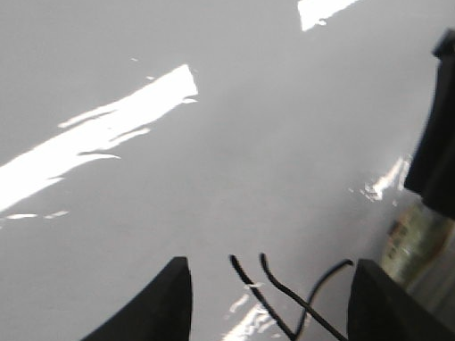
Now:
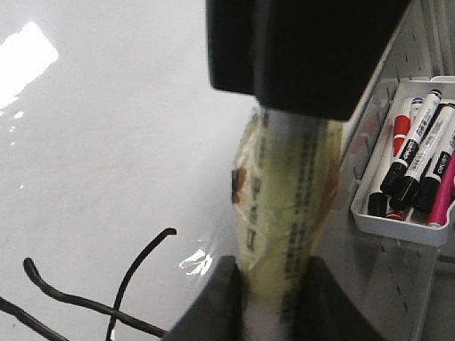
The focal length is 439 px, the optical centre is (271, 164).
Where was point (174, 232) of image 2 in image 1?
[351, 263]
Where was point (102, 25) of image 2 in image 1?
[326, 106]
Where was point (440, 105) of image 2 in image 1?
out of view
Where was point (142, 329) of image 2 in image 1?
[322, 325]
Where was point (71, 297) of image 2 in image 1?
[283, 287]
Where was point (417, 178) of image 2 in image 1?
out of view
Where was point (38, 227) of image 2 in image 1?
[271, 234]
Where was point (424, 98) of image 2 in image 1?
out of view
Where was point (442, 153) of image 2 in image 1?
out of view
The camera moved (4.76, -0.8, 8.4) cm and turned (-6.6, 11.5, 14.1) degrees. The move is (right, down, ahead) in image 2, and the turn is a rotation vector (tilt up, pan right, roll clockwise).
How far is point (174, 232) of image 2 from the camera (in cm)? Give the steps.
Same point in image 1: (351, 263)
Lens distortion: small
With the camera's turn undone = (351, 263) rotated by (6.6, -11.5, -14.1) degrees = (277, 199)
Shift in x = 277 - 174 = 103 px
Pixels from centre = 277 - 271 = 6 px
Depth = (focal length × move right - pixels from centre × move ahead) / shift = (439 × 4.76 - 6 × 8.4) / 103 = (2089.64 - 50.4) / 103 = 2039.24 / 103 = 19.8 cm
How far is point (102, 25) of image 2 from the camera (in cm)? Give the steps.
Same point in image 1: (326, 106)
Lens distortion: small
With the camera's turn undone = (326, 106) rotated by (6.6, -11.5, -14.1) degrees = (216, 53)
Shift in x = 216 - 102 = 114 px
Pixels from centre = 216 - 271 = -55 px
Depth = (focal length × move right - pixels from centre × move ahead) / shift = (439 × 4.76 - (-55) × 8.4) / 114 = (2089.64 - (-462)) / 114 = 2551.64 / 114 = 22.4 cm
